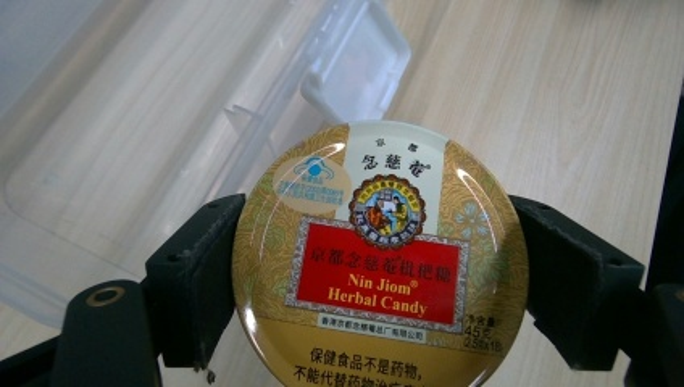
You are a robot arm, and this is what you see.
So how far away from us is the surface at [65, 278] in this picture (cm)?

~22 centimetres

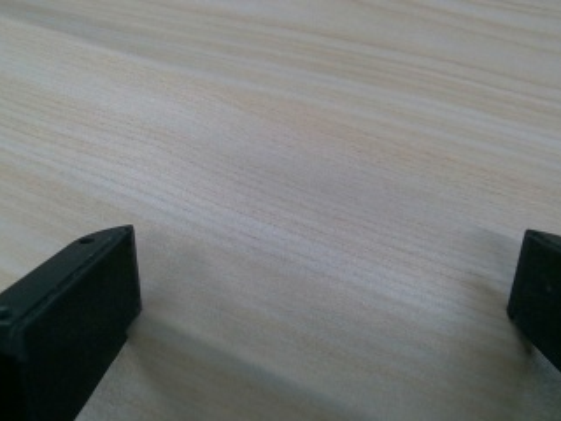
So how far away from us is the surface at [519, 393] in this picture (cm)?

~8 centimetres

